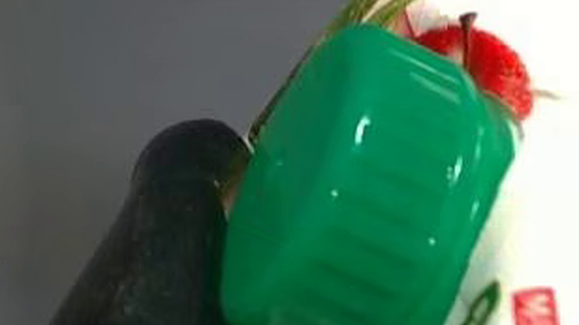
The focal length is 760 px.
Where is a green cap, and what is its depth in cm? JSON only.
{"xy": [382, 160], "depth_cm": 6.0}
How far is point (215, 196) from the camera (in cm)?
7.1
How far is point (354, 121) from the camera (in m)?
0.06
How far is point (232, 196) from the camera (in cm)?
7.1
